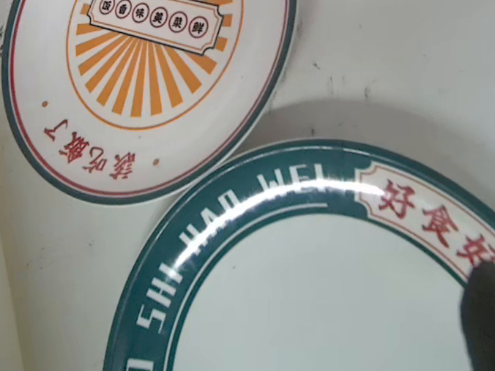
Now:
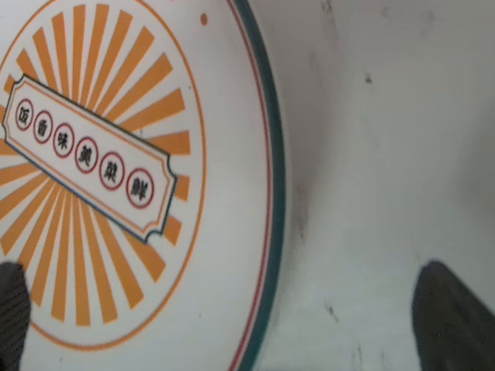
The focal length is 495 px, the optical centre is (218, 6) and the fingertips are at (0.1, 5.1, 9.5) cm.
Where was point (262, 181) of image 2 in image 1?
[282, 3]
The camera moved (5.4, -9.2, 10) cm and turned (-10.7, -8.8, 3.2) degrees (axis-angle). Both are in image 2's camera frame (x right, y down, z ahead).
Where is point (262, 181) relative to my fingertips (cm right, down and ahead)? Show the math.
In image 1: (282, 3)
Lens distortion: small
Corrected for the turn = (282, 3) rotated by (10.7, 8.8, -3.2) degrees = (361, -98)
Parallax in y = -98 - 181 = -279 px
Pixels from centre = -98 - 6 = -104 px
Depth = (focal length · move down - pixels from centre · move ahead) / parallax = (495 · (-9.2) - (-104) · 10) / (-279) = (-4554 - (-1040)) / (-279) = -3514 / (-279) = 12.6 cm
Right of the camera ≈ 1.1 cm
Down from the camera ≈ 4.2 cm
From the fingertips = (right, down, depth) - fingertips = (1.1, 4.2, 12.6) - (0.1, 5.1, 9.5) = (1.0, -0.9, 3.1) cm
Between the fingers? no
